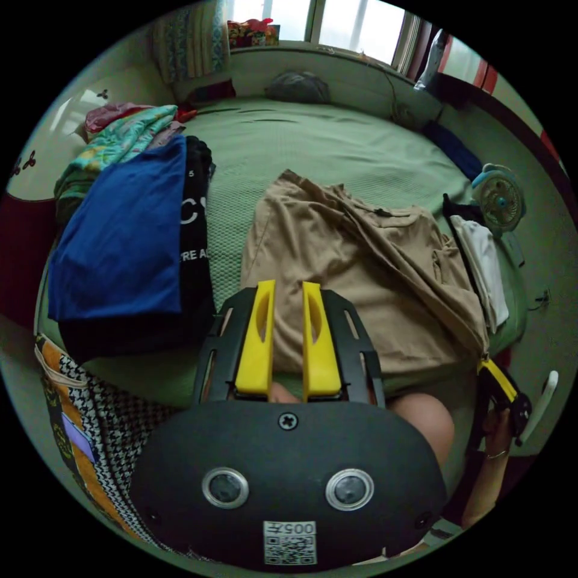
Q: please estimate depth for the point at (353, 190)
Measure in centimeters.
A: Its depth is about 31.6 cm.
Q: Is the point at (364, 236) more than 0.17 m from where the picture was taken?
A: Yes.
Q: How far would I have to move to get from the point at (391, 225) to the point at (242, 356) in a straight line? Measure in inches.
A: They're about 13.2 in apart.
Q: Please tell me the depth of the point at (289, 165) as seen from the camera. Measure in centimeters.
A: Around 32.3 cm.
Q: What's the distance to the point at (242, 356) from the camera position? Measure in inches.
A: About 2.9 in from the camera.
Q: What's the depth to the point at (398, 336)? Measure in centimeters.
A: Looks like 22.9 cm.
